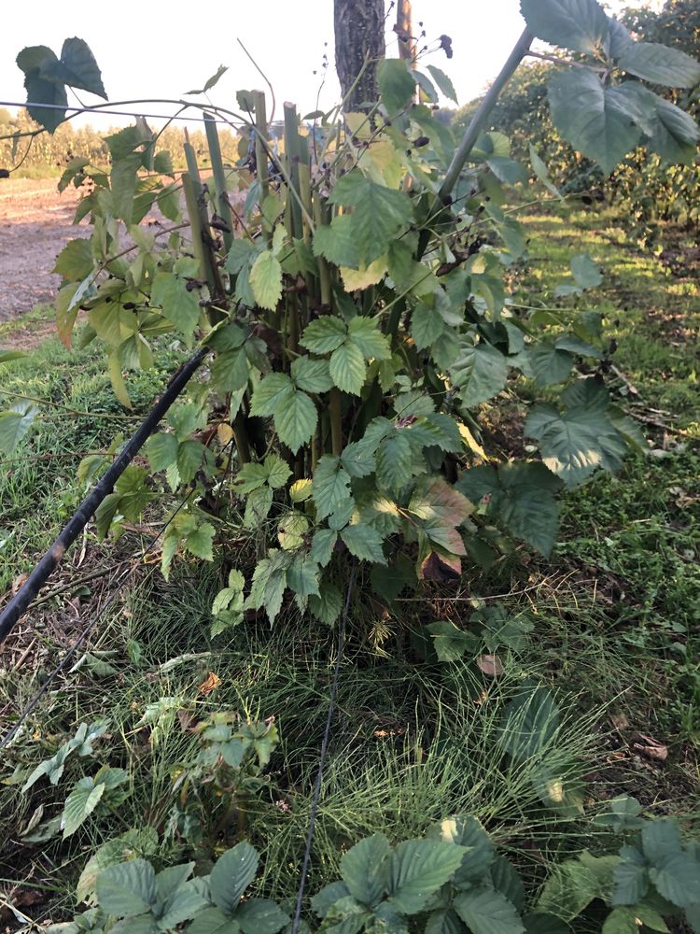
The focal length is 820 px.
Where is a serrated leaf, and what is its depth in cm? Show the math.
Location: (593, 116)
Opposite edges: (556, 72), (625, 154)
Span in the image = √((625 − 556)² + (154 − 72)²) = 107 px
Physical span ≈ 11.0 cm
Depth = focal length × physical span ÷ span in the image = 820 × 11.0 ÷ 107 = 84.3 cm
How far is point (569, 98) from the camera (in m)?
0.85
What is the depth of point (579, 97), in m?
0.85
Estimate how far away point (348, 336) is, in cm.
117.2
